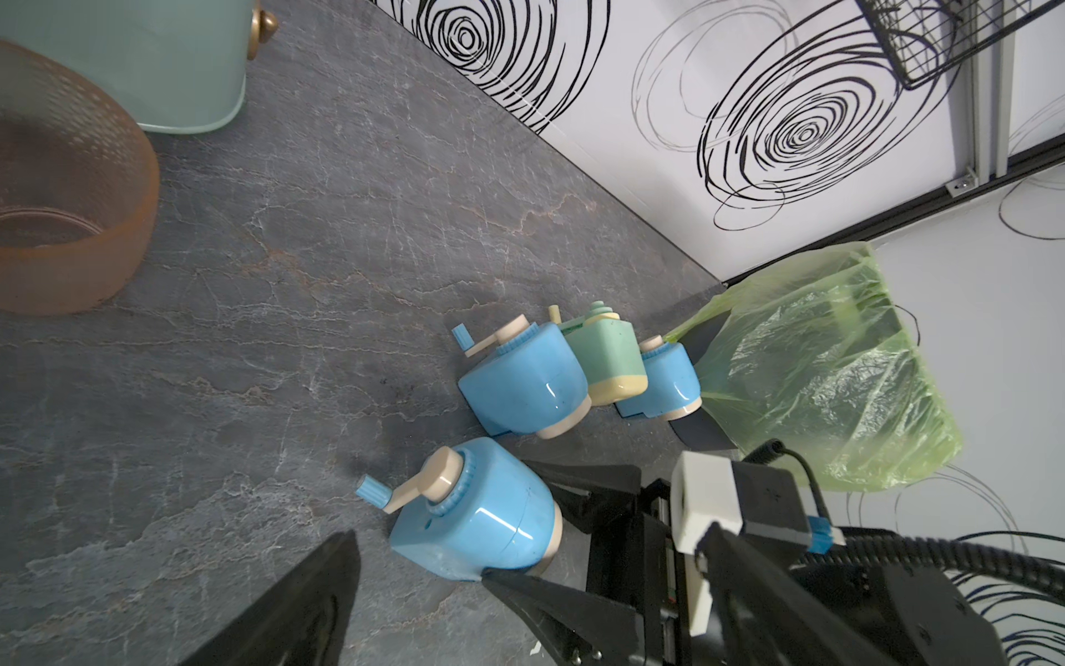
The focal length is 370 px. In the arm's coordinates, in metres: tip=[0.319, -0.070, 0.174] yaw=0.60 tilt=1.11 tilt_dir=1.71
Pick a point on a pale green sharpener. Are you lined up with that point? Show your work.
Pale green sharpener: at (608, 357)
Spot straight below the gripper: (328, 540)
Gap right in the image ≈ 0.172 m
Gap up in the image ≈ 0.127 m
Image right, in the arm's axes = (cos(yaw), sin(yaw)) = (cos(0.60), sin(0.60)) = (0.825, 0.565)
Image up, in the arm's axes = (-sin(yaw), cos(yaw)) = (-0.565, 0.825)
Move = gap right × image right + gap up × image up = 0.172 × (0.825, 0.565) + 0.127 × (-0.565, 0.825) = (0.070, 0.202) m
New position = tip + move = (0.319, -0.070) + (0.070, 0.202) = (0.389, 0.132) m
Distance to move = √(0.070² + 0.202²) = 0.214 m
Lined up (within 0.02 m)? 0.214 ≥ 0.02, so no
